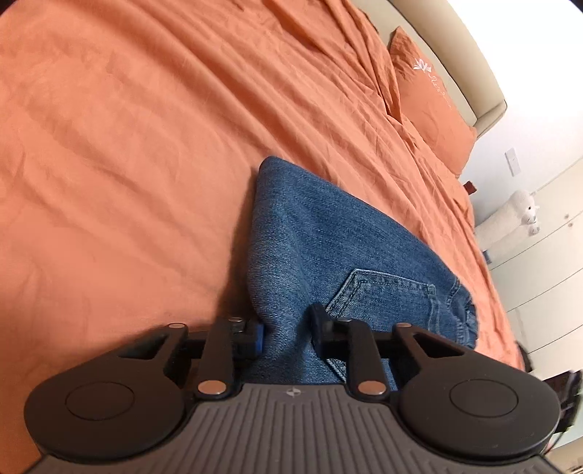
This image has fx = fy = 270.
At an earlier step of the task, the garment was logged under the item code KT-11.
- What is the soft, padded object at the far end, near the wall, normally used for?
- It is normally used to support the head while a person rests or sleeps.
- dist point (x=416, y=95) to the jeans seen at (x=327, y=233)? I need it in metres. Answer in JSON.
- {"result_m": 0.933}
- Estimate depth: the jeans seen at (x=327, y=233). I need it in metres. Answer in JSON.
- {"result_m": 0.175}
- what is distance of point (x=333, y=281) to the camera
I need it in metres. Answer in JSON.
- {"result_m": 0.163}
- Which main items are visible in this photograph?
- Denim garment, orange bedding, pillow, black gripper
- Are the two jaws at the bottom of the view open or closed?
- The jaws are open, with a gap visible between their tips.
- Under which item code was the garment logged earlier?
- KT-11
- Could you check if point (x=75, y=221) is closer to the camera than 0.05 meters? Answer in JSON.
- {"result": false}
